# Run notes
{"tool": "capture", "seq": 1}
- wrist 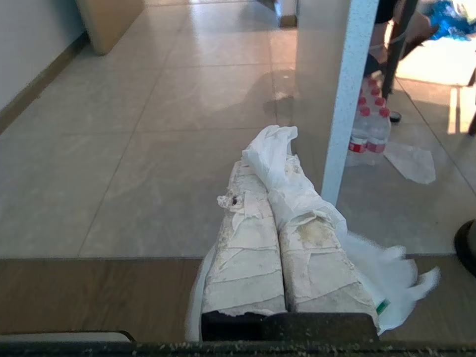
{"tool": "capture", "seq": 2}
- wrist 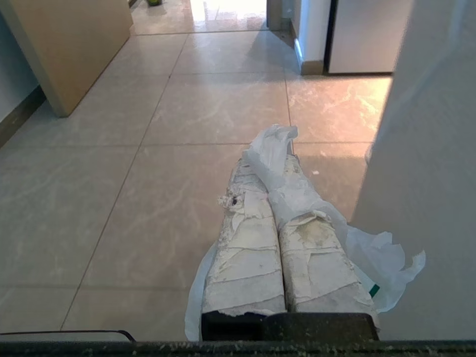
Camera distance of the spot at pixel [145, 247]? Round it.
Roughly 0.9 m.

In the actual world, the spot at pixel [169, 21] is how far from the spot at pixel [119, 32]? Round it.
Roughly 0.5 m.

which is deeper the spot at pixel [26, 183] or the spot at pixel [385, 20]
The spot at pixel [385, 20].

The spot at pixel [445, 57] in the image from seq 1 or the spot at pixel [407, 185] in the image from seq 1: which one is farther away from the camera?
The spot at pixel [445, 57] in the image from seq 1.

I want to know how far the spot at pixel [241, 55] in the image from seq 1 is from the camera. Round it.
Roughly 1.9 m.

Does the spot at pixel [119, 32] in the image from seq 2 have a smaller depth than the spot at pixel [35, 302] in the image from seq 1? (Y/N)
N.

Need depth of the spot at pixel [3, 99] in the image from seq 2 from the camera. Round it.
Roughly 1.4 m.

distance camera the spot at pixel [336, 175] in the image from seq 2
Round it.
Roughly 1.1 m.

